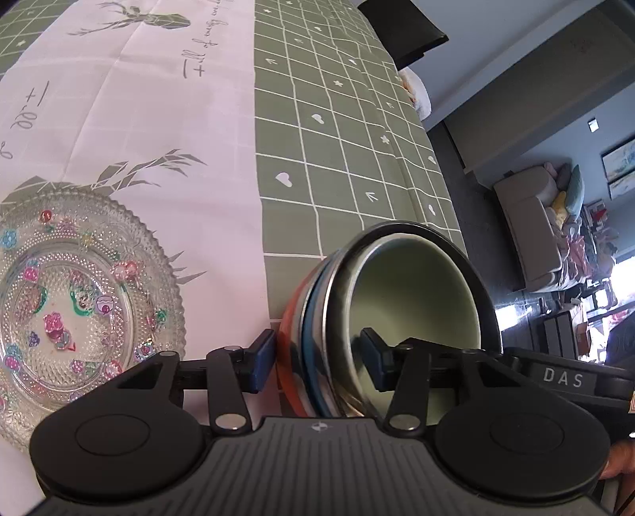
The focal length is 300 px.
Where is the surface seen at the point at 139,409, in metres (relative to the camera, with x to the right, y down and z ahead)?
(-0.044, 0.035, 0.057)

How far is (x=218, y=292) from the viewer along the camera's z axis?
0.18m

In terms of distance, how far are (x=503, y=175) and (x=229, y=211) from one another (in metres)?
2.64

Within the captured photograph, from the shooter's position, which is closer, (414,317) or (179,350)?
(179,350)

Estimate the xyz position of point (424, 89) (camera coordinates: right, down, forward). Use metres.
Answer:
(0.390, -0.651, 0.907)

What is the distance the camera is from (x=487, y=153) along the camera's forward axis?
2047 mm

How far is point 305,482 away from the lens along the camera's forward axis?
0.141 feet

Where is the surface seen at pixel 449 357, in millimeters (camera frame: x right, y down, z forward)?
(47, 34, 96)

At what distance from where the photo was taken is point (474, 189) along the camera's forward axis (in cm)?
222.0

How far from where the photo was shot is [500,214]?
2.25 meters

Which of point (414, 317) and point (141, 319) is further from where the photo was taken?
point (414, 317)

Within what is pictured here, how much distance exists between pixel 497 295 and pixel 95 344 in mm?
2262

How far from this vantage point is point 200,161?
0.20 meters

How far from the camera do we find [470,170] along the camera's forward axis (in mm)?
2199

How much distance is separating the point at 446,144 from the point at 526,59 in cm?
116.9

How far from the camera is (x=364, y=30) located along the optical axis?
520mm

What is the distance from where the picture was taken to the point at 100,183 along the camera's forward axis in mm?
157

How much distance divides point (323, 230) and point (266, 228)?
51mm

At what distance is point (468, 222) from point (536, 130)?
3.166 ft

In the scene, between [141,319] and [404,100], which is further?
[404,100]

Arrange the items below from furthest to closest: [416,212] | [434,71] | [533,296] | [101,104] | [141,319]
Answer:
[533,296] > [434,71] > [416,212] > [101,104] > [141,319]

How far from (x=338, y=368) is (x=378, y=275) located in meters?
0.08

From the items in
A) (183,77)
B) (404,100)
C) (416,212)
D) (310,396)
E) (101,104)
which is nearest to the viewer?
(310,396)
